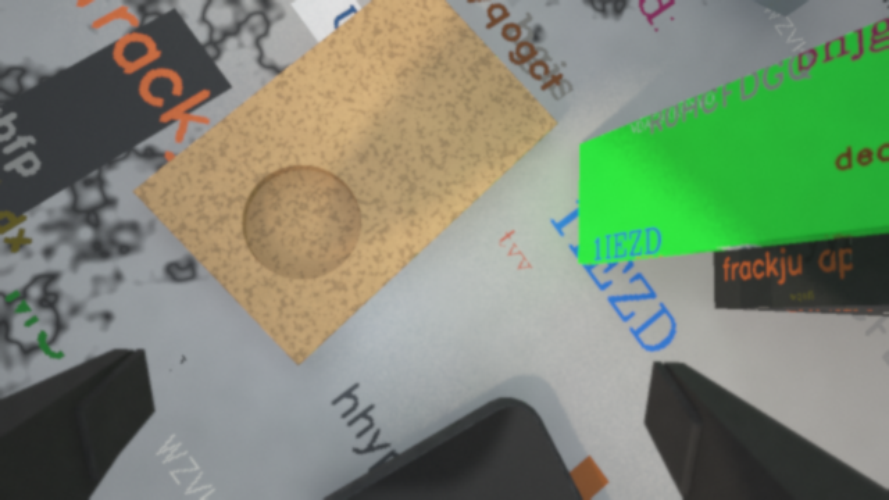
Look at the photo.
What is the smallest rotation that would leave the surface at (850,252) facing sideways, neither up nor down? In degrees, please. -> 0
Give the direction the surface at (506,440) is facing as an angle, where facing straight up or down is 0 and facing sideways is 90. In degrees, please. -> 0
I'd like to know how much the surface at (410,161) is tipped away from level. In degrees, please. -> 0
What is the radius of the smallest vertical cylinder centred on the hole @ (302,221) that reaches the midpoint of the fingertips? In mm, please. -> 49
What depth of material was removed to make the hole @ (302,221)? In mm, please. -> 6
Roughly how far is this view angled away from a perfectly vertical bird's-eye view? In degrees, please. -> 11
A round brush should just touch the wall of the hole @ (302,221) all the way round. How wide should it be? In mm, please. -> 34
